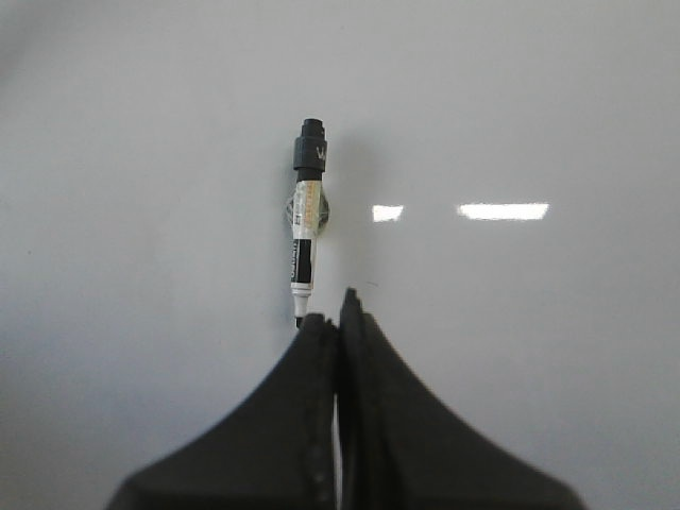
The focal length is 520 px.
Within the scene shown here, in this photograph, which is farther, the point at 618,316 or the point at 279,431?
the point at 618,316

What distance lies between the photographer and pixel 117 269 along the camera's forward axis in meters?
0.358

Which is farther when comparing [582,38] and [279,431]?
[582,38]

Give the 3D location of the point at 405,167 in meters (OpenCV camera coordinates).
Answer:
(0.045, -0.045, 0.364)

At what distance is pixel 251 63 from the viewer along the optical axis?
1.204ft

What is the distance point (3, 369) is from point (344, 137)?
0.928 ft

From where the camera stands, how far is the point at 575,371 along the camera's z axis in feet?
1.162

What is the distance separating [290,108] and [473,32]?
0.139 m

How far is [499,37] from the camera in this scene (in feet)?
1.207

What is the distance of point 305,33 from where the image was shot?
36.9 cm

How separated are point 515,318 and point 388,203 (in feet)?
0.384

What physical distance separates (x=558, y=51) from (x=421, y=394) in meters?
0.348

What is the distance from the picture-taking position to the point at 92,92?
0.364 meters

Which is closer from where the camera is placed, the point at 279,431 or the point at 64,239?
the point at 279,431

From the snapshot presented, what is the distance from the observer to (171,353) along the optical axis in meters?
0.357

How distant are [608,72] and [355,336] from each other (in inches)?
13.49

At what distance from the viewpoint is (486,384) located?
1.166ft

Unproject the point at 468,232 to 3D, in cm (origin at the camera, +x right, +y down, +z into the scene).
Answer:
(8.8, 0.0, 36.1)

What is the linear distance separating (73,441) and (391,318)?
0.232m

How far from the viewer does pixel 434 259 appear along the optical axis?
360 mm

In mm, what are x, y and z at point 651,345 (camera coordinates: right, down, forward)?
(209, 77, 353)
